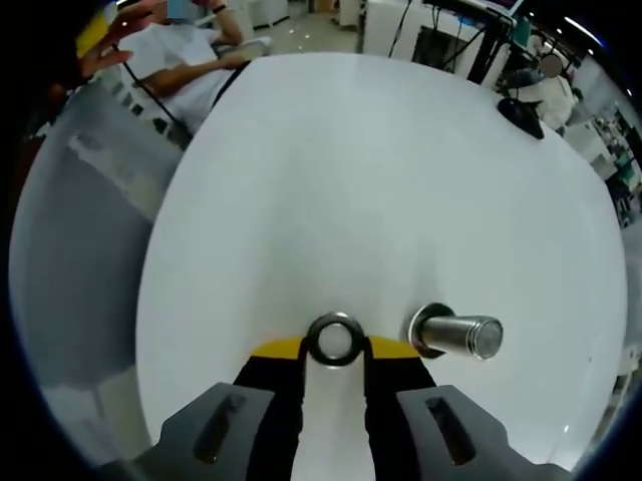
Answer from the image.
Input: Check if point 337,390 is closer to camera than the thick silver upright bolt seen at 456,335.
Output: No.
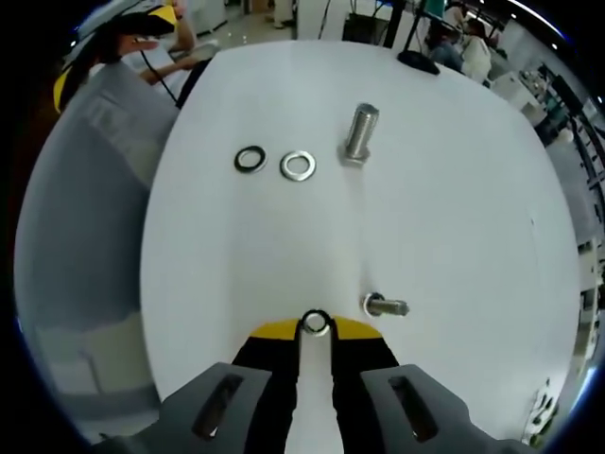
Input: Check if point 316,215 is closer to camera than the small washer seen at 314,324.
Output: No.
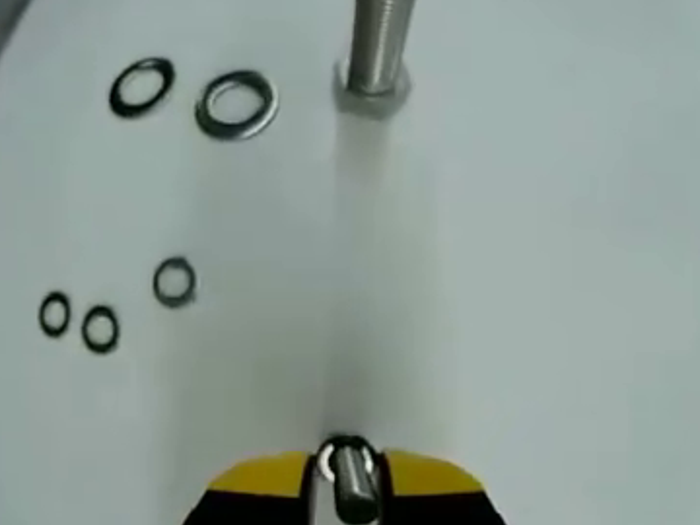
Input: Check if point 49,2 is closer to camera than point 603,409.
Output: No.
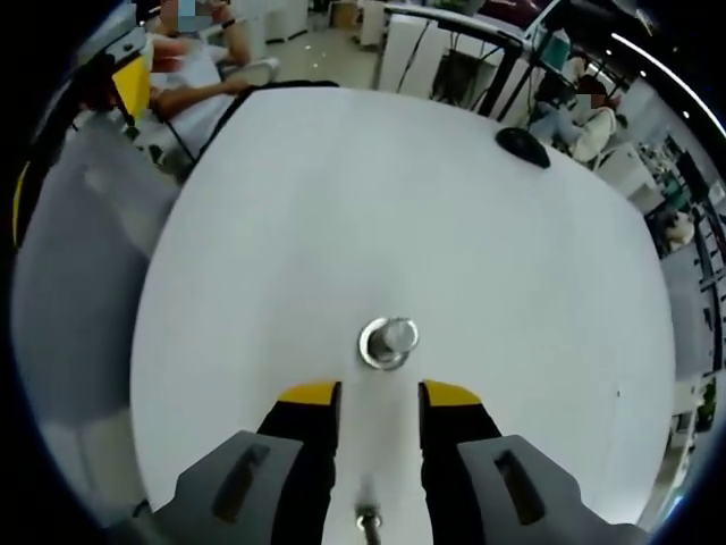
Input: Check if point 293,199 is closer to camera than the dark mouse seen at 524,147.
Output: Yes.
